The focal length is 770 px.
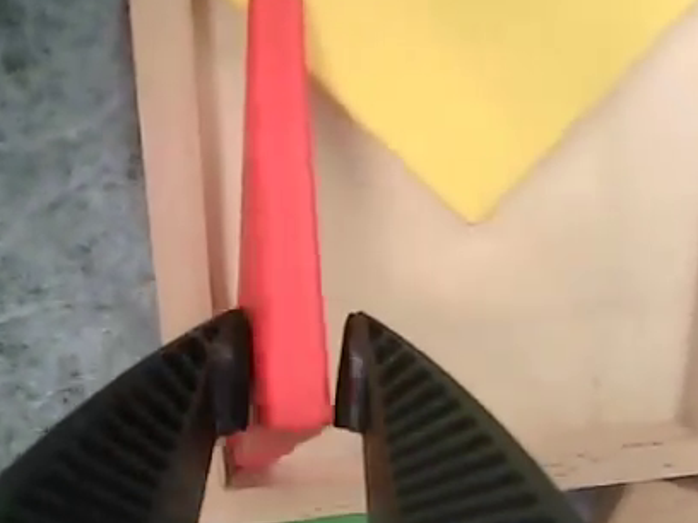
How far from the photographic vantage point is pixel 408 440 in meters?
0.100

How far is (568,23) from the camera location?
5.71 inches

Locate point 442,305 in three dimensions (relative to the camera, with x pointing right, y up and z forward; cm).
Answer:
(1.9, -0.9, 16.4)

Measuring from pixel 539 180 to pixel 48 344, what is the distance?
104 mm

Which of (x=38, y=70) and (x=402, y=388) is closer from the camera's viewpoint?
(x=402, y=388)

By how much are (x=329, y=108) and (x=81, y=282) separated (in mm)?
59

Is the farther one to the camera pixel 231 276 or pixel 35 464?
pixel 231 276

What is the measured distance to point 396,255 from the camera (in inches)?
6.24

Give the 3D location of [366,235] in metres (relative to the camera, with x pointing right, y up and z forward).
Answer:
(0.004, 0.005, 0.156)

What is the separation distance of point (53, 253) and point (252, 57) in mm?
55

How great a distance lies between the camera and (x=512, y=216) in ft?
0.532

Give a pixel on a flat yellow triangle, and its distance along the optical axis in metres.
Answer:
(483, 43), 0.143 metres

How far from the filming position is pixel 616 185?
16.5cm

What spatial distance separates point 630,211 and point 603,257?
11 mm

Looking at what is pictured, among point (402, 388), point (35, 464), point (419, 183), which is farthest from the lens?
point (419, 183)

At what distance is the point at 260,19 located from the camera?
128mm

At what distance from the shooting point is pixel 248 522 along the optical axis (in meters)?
0.164

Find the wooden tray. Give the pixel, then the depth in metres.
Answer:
(166, 146), 0.135 metres

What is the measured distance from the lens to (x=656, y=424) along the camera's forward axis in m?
0.186
